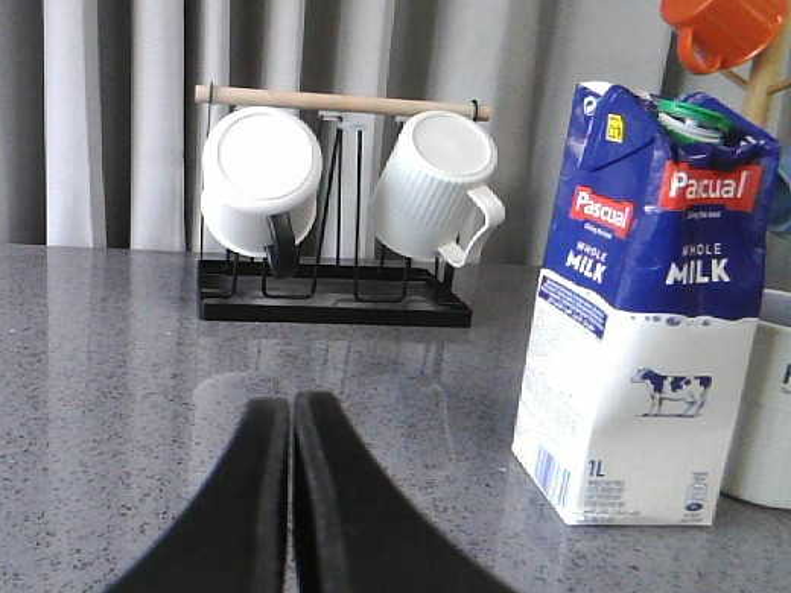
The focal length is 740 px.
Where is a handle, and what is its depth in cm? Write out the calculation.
Location: (282, 253)
Edges: (273, 214), (287, 278)
Size in the image = √((287 - 273)² + (278 - 214)²) = 66 px
Physical size ≈ 4.8 cm
Distance from the camera = focal length × physical size / size in the image = 740 × 4.8 / 66 = 53.8 cm
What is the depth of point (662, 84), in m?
0.784
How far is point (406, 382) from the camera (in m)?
0.500
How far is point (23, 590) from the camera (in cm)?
28.6
